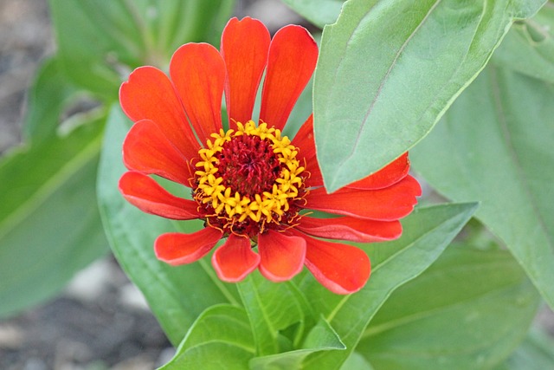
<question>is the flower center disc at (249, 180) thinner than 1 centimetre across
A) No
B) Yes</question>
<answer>A</answer>
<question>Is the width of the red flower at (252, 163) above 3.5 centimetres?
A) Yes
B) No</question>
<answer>A</answer>
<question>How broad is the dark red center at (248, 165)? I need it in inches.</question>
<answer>0.5 inches.</answer>
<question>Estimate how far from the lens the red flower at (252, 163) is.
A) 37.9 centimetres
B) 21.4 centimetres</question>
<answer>B</answer>
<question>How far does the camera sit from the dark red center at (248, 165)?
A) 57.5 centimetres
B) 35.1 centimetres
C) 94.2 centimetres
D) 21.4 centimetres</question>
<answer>D</answer>
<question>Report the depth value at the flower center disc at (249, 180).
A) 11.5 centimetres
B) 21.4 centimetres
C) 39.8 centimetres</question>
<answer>B</answer>
